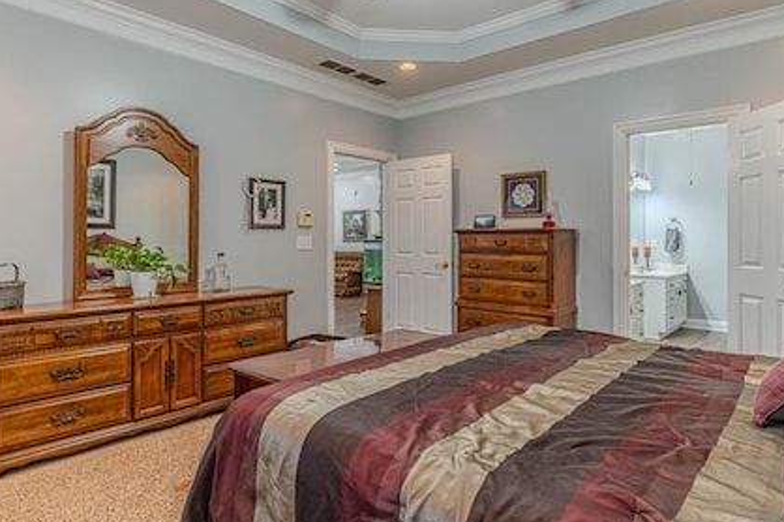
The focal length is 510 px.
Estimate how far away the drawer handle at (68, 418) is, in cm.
272.7
